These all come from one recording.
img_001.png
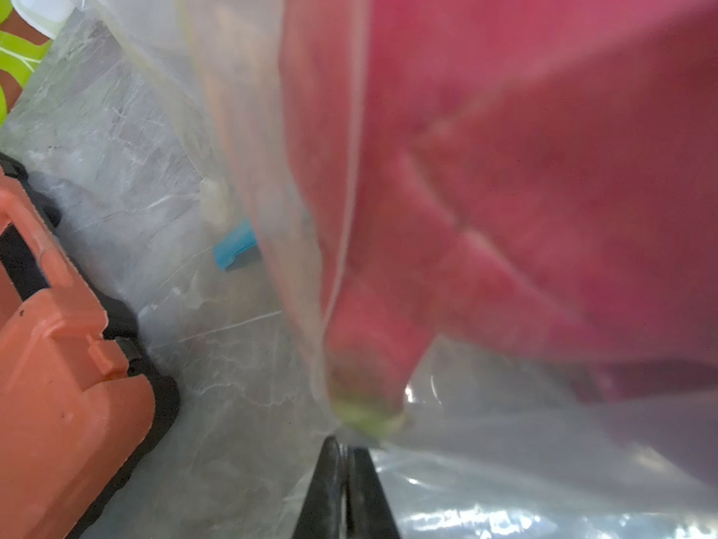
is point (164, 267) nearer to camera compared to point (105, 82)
yes

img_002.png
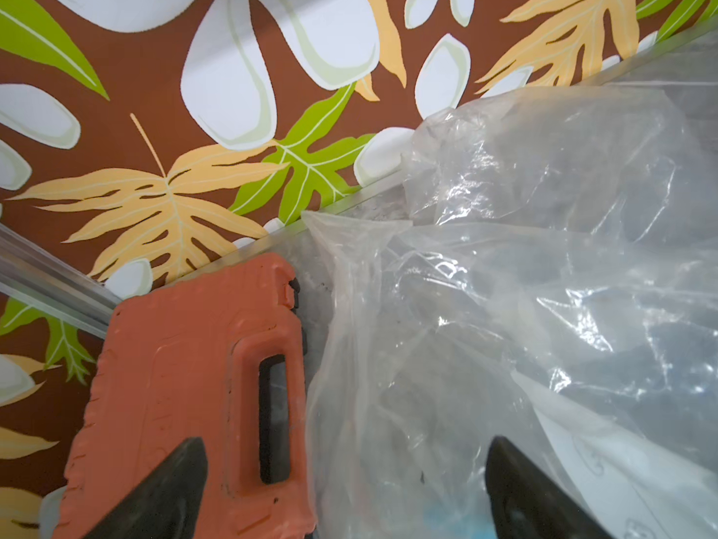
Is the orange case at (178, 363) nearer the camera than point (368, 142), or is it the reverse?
the orange case at (178, 363)

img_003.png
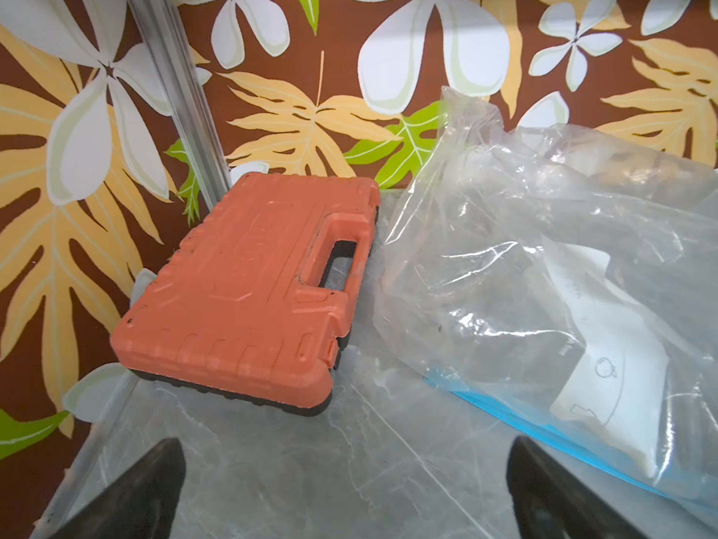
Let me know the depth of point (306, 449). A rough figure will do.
0.25 meters

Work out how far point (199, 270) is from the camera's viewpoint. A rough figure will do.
0.31 meters

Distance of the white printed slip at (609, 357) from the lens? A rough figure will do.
0.18 meters

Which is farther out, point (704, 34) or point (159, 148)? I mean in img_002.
point (704, 34)

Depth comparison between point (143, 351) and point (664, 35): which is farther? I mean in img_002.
point (664, 35)

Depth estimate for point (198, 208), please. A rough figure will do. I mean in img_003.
0.50 meters

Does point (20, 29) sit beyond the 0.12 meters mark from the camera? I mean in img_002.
yes

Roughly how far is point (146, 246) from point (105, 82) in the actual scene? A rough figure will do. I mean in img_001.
0.16 meters

